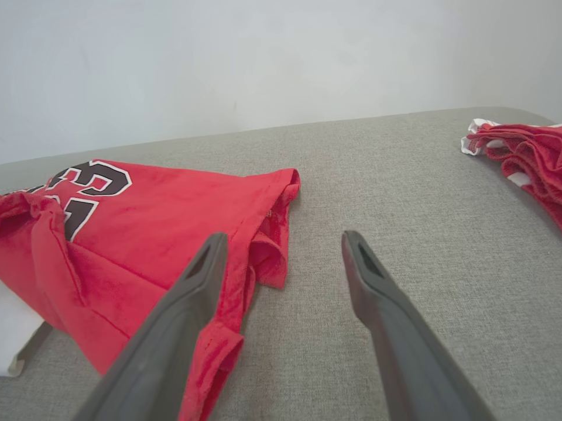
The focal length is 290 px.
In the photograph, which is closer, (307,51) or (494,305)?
(494,305)

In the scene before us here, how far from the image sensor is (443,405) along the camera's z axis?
5.0 cm

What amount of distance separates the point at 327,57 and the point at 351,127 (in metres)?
0.224

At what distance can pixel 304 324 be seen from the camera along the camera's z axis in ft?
0.543

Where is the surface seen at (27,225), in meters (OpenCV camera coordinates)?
(-0.200, 0.012, 0.227)

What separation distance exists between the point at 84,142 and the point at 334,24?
0.585m

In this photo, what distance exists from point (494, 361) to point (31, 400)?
262 mm

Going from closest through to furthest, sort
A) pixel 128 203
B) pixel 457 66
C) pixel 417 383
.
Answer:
pixel 417 383 < pixel 128 203 < pixel 457 66

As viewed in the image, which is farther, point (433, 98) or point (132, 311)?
point (433, 98)

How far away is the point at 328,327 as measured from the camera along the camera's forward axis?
162 mm

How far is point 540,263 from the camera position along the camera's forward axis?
17.2 cm

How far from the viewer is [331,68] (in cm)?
54.6

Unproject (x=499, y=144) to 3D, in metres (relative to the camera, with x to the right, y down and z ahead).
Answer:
(0.200, -0.061, 0.253)

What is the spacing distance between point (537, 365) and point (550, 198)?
5.21 inches

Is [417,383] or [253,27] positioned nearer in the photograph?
[417,383]

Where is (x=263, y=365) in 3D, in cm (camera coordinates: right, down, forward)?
(-1.0, 8.6, 15.1)

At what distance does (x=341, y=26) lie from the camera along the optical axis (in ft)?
1.673

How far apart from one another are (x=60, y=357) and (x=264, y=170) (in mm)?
227

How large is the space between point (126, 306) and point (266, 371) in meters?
0.087

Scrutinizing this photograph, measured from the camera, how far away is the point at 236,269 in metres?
0.164

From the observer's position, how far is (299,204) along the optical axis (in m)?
0.249

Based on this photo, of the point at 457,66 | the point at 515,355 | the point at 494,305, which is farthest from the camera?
the point at 457,66

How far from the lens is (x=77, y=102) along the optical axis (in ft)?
2.026
